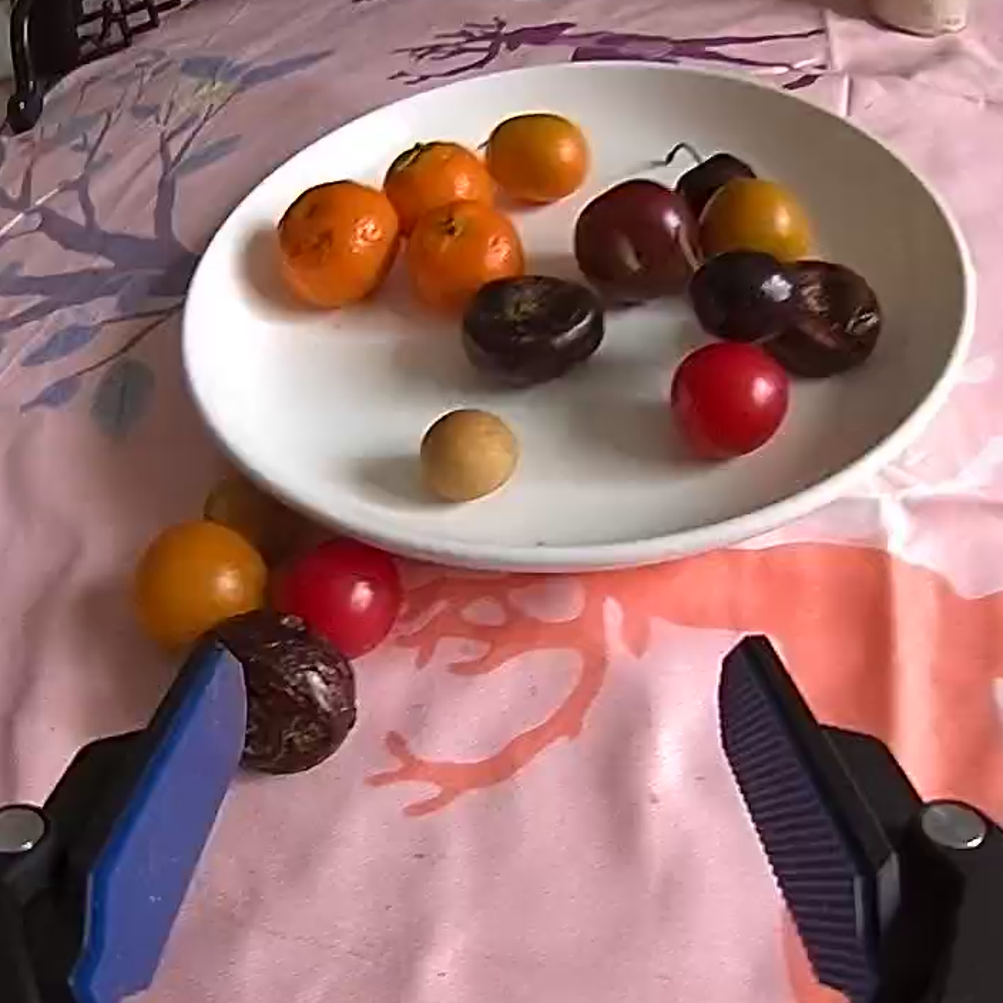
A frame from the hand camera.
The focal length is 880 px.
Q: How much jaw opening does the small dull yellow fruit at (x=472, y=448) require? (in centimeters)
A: about 2.5 centimeters
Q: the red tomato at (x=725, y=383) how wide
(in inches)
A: about 1.2 inches
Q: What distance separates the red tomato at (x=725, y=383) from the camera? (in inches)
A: about 8.6 inches
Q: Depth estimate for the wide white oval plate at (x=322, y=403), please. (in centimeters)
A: about 27.1 centimeters
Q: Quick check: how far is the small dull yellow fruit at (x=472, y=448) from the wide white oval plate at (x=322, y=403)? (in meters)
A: about 0.068 meters
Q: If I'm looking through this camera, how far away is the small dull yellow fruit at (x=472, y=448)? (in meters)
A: about 0.224 meters
